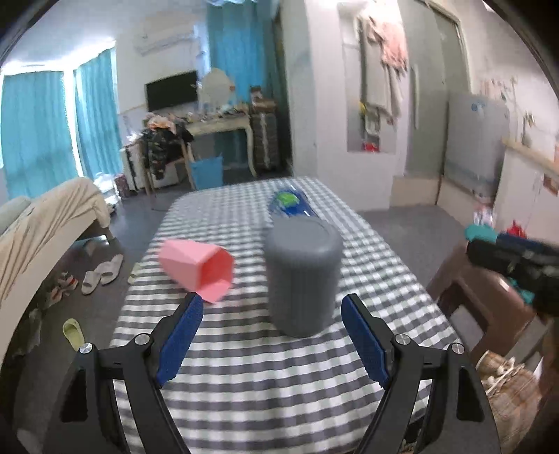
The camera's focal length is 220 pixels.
Which has the larger depth value, the checked table seen at (245, 367) or the point at (246, 265)?
[1] the checked table seen at (245, 367) [2] the point at (246, 265)
2
Depth to the point at (279, 86), please.
[1] 57.0 inches [2] 83.7 inches
2
Give me the depth of the pink faceted cup seen at (197, 267).
[1] 18.1 inches [2] 8.3 inches [3] 1.7 inches [4] 3.8 inches
2
What distance is the grey ribbed cup seen at (303, 276) from the camera at?
[1] 6.1 inches [2] 12.2 inches [3] 1.5 inches [4] 3.0 inches
1
which is nearer, the point at (261, 167) or the point at (325, 82)
[1] the point at (325, 82) [2] the point at (261, 167)
1
